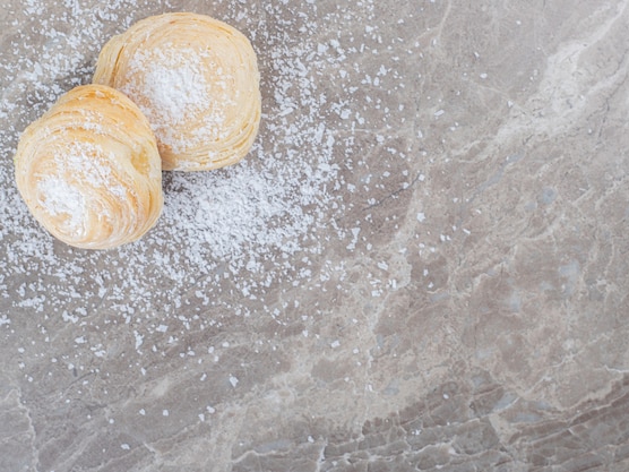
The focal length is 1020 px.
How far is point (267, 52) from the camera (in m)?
0.434
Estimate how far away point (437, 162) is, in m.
0.438
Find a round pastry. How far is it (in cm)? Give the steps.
Pixel: (188, 86)
Edge pixels: (131, 26), (248, 151)
Apparent span = √((248 − 131)² + (151 − 26)²) = 171 px
Real span ≈ 6.7 cm
Depth = focal length × real span / apparent span = 1020 × 6.7 / 171 = 40.0 cm
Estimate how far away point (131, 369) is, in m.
0.438
